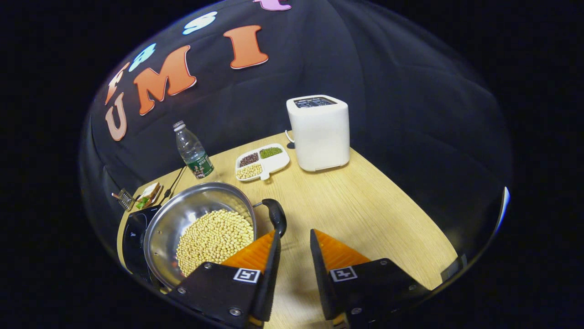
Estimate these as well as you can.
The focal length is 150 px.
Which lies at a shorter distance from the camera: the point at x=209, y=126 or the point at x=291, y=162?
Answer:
the point at x=291, y=162
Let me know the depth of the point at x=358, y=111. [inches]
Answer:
25.4 inches
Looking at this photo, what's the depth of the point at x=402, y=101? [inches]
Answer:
17.2 inches
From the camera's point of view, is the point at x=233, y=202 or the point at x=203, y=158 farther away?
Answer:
the point at x=203, y=158
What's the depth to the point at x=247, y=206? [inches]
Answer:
8.2 inches
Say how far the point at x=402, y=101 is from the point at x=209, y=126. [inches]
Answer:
34.5 inches
